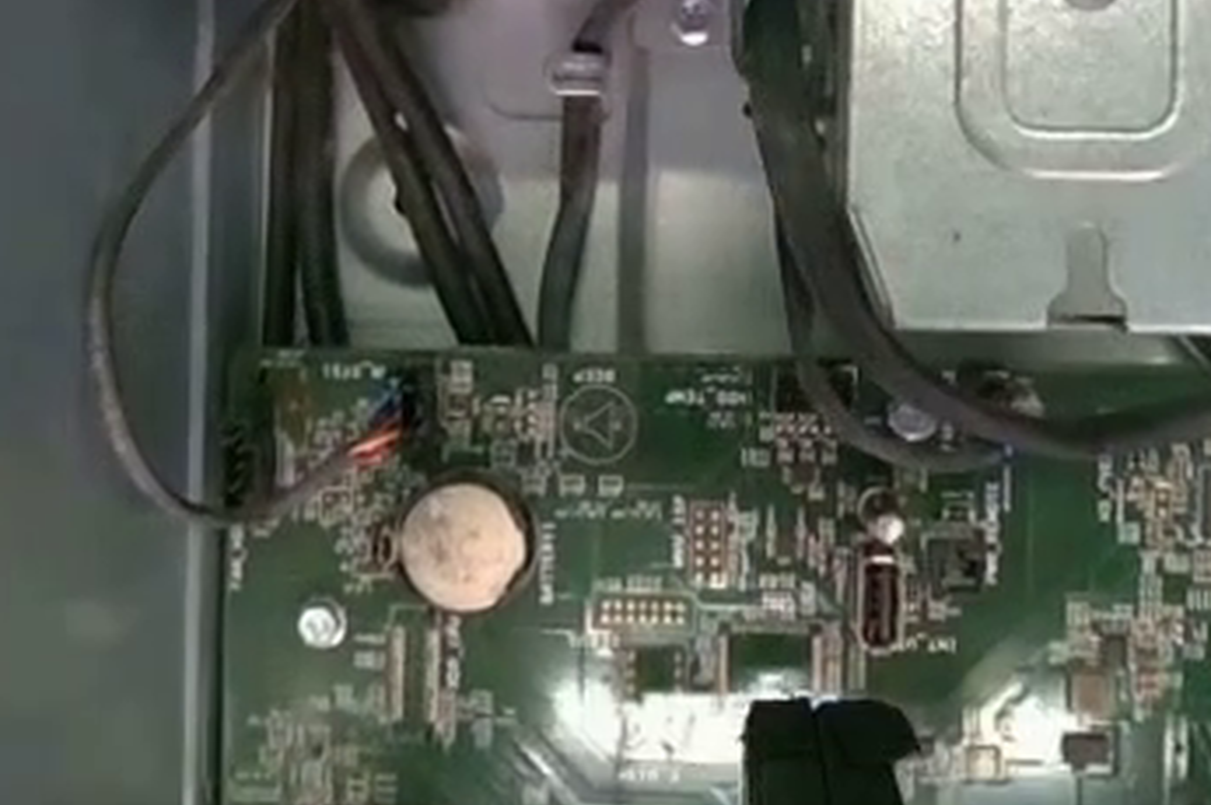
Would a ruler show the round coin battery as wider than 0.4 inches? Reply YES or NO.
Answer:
YES
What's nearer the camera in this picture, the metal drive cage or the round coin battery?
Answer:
the metal drive cage
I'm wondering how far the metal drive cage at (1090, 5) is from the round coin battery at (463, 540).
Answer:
5.1 inches
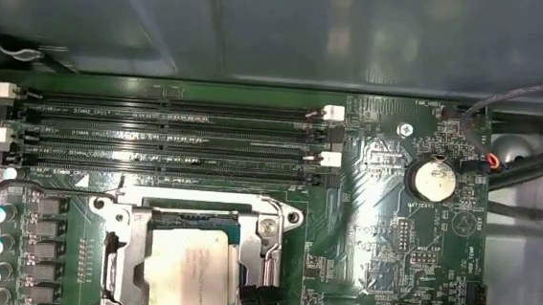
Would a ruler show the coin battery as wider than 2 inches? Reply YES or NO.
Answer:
NO
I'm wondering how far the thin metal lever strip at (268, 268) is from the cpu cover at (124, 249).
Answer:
2.7 inches
